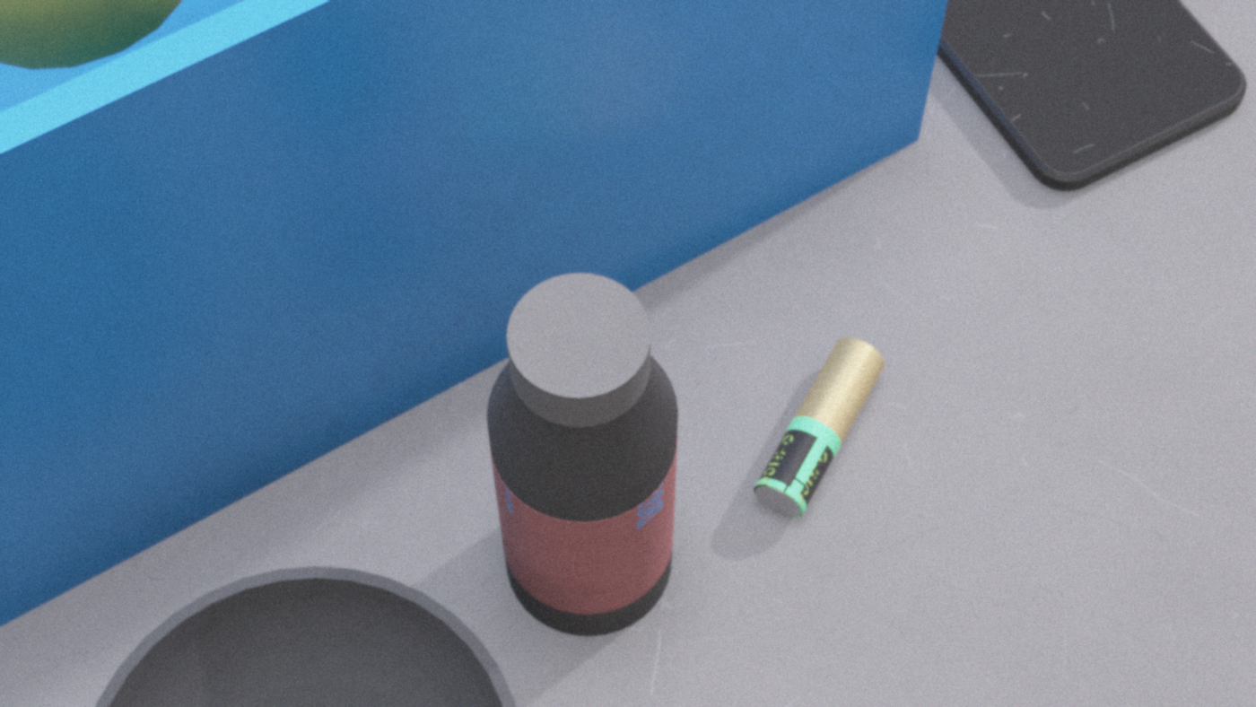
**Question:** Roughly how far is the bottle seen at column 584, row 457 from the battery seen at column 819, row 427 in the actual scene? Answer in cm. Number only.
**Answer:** 10.8

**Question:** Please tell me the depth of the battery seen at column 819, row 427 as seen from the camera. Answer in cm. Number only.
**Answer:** 52.6

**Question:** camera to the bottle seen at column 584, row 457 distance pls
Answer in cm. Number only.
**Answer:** 43.5

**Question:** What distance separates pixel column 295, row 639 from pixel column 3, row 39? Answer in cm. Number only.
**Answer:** 15.8

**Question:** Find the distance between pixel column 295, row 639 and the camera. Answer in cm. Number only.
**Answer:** 49.4

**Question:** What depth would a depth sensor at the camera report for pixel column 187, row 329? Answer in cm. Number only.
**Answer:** 45.8

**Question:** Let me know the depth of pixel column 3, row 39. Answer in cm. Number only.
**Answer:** 43.6

